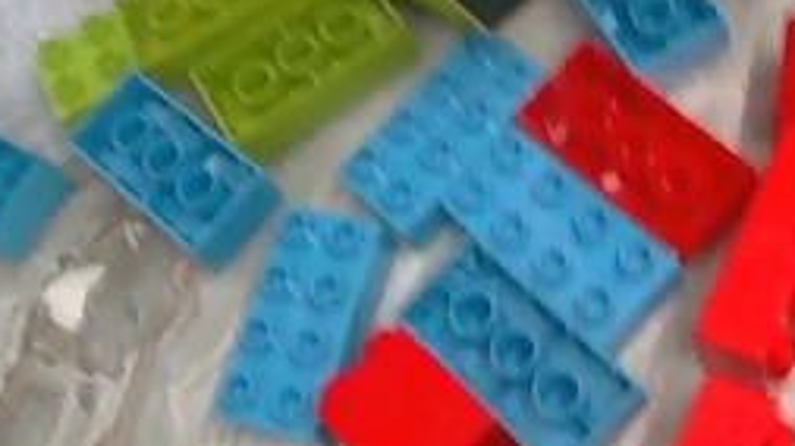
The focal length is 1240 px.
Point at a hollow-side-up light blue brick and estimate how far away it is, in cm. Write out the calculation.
Location: (315, 303)
Edges: (264, 431), (347, 214)
Apparent span = √((347 - 264)² + (431 - 214)²) = 232 px
Real span ≈ 6.3 cm
Depth = focal length · real span / apparent span = 1240 · 6.3 / 232 = 33.7 cm
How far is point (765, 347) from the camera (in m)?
0.299
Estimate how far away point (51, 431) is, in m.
0.368
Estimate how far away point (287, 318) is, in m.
0.346
